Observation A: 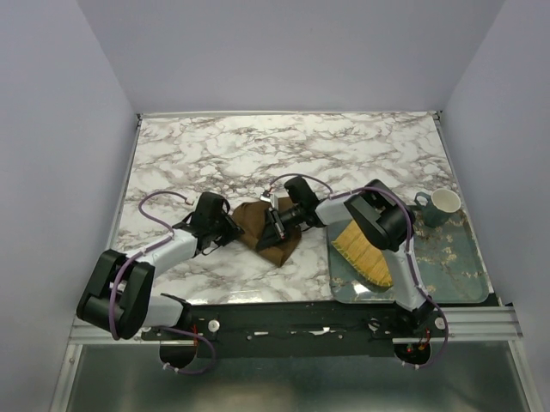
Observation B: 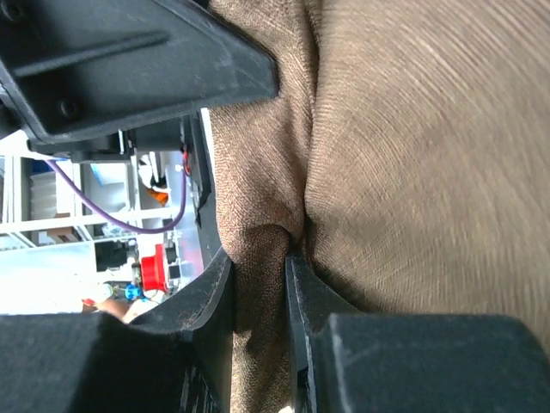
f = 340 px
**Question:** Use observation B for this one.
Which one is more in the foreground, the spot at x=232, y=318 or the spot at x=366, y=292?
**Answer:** spot at x=366, y=292

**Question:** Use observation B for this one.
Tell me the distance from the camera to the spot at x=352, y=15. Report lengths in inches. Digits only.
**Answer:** 3.6

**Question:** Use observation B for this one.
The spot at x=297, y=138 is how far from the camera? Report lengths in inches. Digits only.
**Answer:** 4.6

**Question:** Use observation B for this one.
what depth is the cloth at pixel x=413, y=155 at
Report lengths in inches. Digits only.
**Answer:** 3.1

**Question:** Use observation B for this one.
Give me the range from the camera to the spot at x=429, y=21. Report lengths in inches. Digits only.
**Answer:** 2.8

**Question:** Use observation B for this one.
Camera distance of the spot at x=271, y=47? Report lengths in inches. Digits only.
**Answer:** 4.3

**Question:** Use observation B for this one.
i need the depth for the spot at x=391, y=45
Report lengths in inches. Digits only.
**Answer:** 3.2

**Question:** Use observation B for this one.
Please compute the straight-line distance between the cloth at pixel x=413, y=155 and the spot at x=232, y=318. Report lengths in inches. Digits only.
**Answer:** 3.3

